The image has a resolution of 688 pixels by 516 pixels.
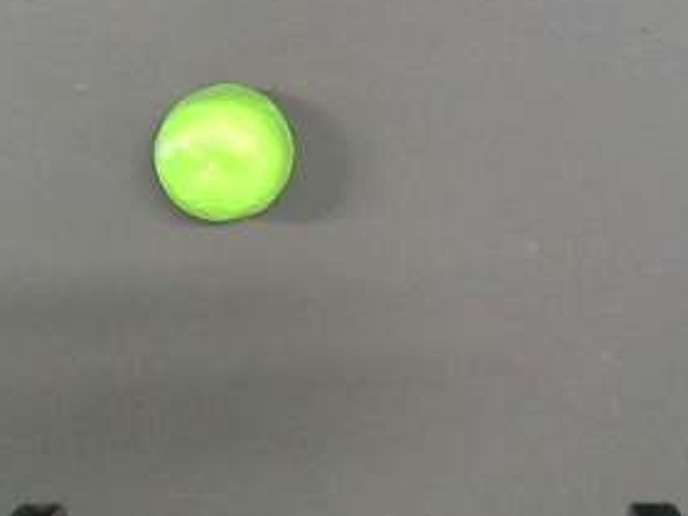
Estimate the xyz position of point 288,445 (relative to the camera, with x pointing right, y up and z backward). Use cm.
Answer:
(-3.6, -12.3, -63.4)

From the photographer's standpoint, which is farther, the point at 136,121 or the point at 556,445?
the point at 556,445

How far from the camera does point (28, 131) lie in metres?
0.591

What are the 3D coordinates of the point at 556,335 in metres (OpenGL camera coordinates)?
(0.135, -0.049, -0.603)

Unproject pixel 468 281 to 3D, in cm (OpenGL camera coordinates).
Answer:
(7.8, -1.4, -59.8)

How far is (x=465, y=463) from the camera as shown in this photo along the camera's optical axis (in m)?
0.630

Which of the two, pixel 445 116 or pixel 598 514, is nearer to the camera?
pixel 445 116

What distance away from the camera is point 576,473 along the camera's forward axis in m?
0.627

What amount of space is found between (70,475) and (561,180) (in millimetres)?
376

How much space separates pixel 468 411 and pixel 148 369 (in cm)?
20.8

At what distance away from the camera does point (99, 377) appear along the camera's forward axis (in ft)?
2.068

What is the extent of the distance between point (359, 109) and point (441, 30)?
2.66 inches

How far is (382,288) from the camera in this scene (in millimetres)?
603

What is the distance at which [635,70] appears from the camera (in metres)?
0.557

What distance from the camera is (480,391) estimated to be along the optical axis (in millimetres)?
616

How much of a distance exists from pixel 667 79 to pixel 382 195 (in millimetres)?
186

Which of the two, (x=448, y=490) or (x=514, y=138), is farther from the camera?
(x=448, y=490)

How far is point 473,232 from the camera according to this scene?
1.933 feet

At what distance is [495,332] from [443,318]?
0.034 metres

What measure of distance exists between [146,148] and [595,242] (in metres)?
0.284

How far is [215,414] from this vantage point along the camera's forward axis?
632mm
